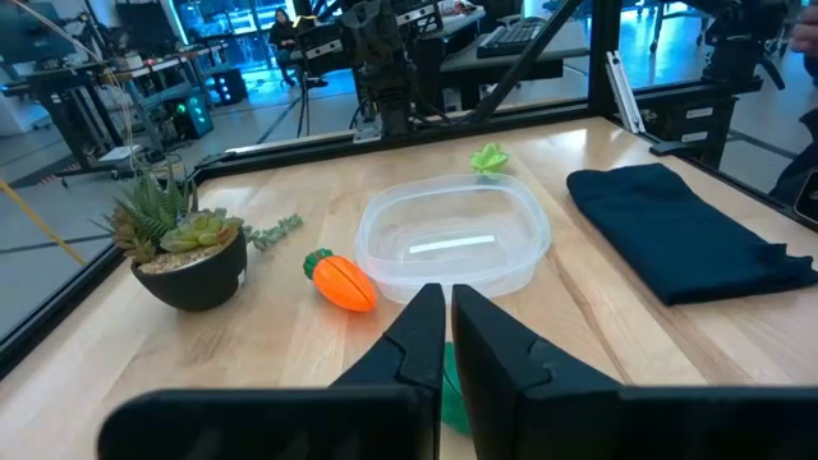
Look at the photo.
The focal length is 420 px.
Along the viewing direction, how far away is the carrot? A rough figure will do.
Answer: 14 inches, roughly.
